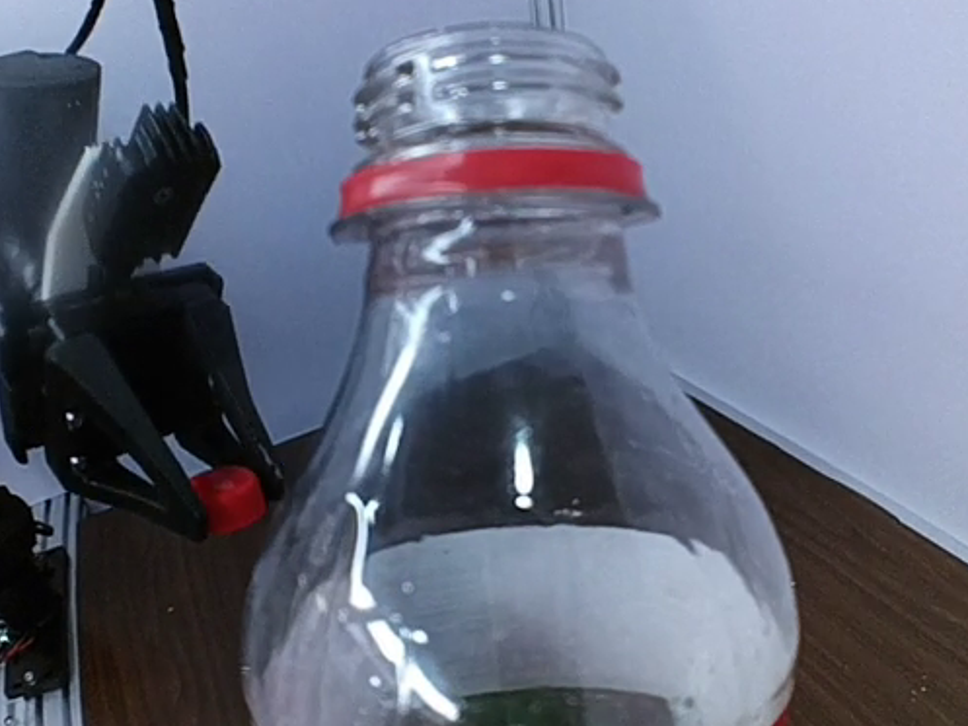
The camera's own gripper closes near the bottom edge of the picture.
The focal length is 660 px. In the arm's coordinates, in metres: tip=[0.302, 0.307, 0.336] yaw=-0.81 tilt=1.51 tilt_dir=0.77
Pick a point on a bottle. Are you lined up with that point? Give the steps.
Bottle: at (521, 621)
Spot straight below the gripper: (538, 717)
Error right in the picture: about 0.002 m
Error up in the picture: about -0.018 m, ignoring height (the point only appears above the landing spot because of the viewpoint)
Picture right, in the arm's axes = (cos(yaw), sin(yaw)) = (cos(-0.81), sin(-0.81)) = (0.689, -0.724)
Picture up, in the arm's axes = (-sin(yaw), cos(yaw)) = (0.724, 0.689)
Move = error right * picture right + error up * picture up = 0.002 * (0.689, -0.724) + (-0.018) * (0.724, 0.689) = (-0.012, -0.014) m
Target = tip + move = (0.302, 0.307) + (-0.012, -0.014) = (0.290, 0.293) m
Length of the move = sqrt((-0.012)^2 + (-0.014)^2) = 0.018 m
Lined up (within 0.02 m)? 0.018 < 0.02, so yes
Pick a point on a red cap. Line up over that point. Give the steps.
Red cap: at (230, 493)
Spot straight below the gripper: (538, 717)
Error right in the picture: about -0.104 m
Error up in the picture: about 0.104 m
Picture right, in the arm's axes = (cos(yaw), sin(yaw)) = (cos(-0.81), sin(-0.81)) = (0.689, -0.724)
Picture up, in the arm's axes = (-sin(yaw), cos(yaw)) = (0.724, 0.689)
Move = error right * picture right + error up * picture up = -0.104 * (0.689, -0.724) + 0.104 * (0.724, 0.689) = (0.004, 0.147) m
Target = tip + move = (0.302, 0.307) + (0.004, 0.147) = (0.306, 0.454) m
Length of the move = sqrt(0.004^2 + 0.147^2) = 0.147 m
Already lined up (within 0.02 m)? 0.147 >= 0.02, so no
